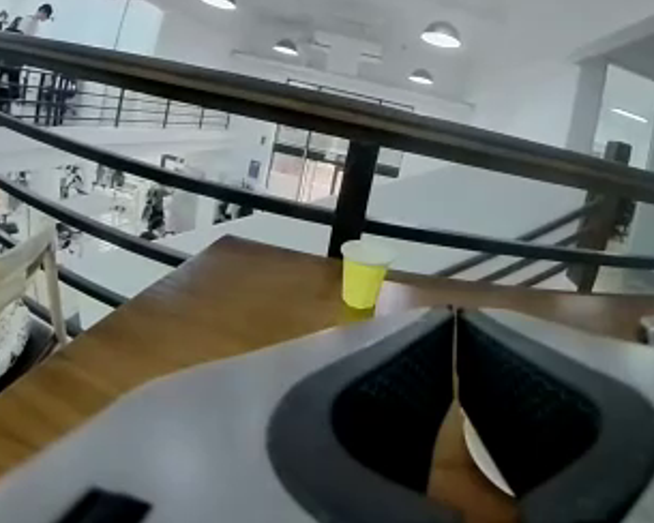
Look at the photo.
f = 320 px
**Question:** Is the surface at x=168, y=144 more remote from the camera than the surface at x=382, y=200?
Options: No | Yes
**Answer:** Yes

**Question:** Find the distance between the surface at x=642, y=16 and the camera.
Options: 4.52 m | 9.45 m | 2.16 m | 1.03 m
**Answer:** 1.03 m

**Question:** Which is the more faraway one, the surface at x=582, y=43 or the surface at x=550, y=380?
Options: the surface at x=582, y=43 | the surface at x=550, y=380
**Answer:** the surface at x=582, y=43

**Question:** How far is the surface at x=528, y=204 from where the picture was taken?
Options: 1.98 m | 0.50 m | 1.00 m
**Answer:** 1.98 m

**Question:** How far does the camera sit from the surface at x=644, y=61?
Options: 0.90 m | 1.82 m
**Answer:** 1.82 m

